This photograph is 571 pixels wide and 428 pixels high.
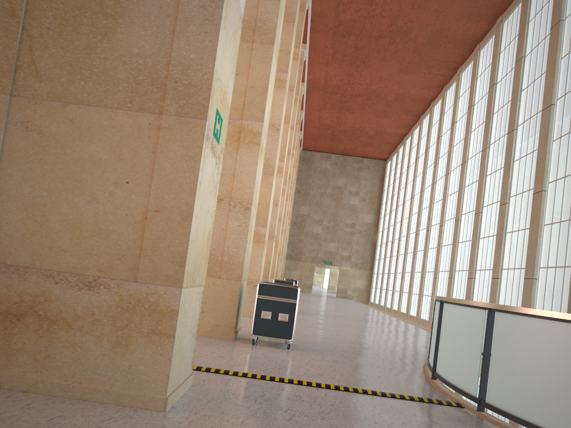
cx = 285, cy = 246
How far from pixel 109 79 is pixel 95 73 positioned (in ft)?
0.61

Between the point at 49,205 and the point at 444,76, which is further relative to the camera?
the point at 444,76

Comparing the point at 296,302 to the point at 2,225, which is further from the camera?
the point at 296,302

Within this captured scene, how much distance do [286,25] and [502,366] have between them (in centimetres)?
1648

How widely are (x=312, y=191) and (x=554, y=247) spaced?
141ft

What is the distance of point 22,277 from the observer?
593 centimetres

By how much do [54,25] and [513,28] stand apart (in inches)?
998

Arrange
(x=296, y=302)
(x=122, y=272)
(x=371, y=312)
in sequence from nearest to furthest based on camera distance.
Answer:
(x=122, y=272)
(x=296, y=302)
(x=371, y=312)

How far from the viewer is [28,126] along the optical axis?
608 cm

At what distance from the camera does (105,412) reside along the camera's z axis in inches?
216

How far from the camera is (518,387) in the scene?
281 inches

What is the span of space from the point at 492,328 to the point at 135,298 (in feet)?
18.4

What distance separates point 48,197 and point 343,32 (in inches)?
1132

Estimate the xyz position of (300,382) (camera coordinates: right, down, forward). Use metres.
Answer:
(0.25, 2.28, 8.25)

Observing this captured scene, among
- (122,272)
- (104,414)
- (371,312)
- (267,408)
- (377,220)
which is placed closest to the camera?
(104,414)

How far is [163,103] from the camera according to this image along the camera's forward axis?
6.07 meters

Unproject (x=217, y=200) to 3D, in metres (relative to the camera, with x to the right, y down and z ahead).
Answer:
(-1.74, -1.16, 12.64)

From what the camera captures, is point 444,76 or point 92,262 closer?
point 92,262

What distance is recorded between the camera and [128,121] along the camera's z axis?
6060 mm

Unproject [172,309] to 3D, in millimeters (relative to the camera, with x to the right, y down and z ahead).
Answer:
(-1344, 753, 5875)

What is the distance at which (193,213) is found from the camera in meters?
5.97

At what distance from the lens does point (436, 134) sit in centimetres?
3811

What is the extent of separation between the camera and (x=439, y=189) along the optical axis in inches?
1381
